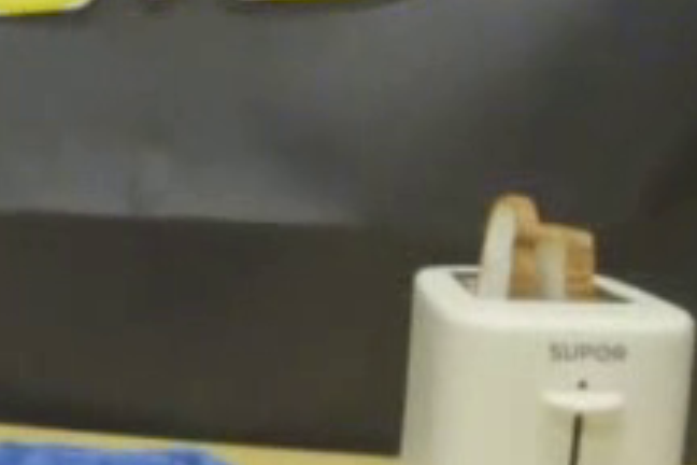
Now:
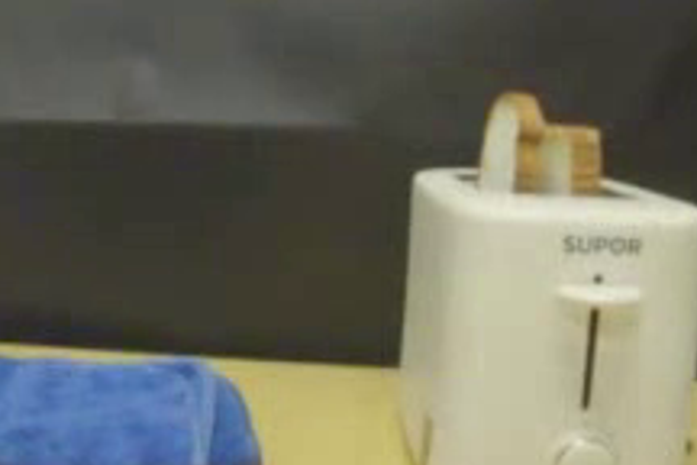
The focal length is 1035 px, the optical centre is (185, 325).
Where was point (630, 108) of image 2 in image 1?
[628, 205]
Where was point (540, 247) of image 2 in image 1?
[528, 353]
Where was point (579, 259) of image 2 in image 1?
[564, 366]
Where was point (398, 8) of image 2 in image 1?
[403, 104]
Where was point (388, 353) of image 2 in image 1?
[388, 444]
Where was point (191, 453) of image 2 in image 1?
out of view
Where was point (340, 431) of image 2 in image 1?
out of view
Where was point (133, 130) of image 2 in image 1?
[147, 220]
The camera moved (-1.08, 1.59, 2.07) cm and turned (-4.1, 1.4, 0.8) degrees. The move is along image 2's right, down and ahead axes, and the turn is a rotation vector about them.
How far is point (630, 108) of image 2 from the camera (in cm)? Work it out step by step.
In image 1: (628, 205)
Lens distortion: too large to triangulate
Estimated depth ≈ 57.6 cm
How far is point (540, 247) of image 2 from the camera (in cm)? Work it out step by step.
In image 1: (528, 353)
Lens distortion: too large to triangulate
Estimated depth ≈ 40.5 cm
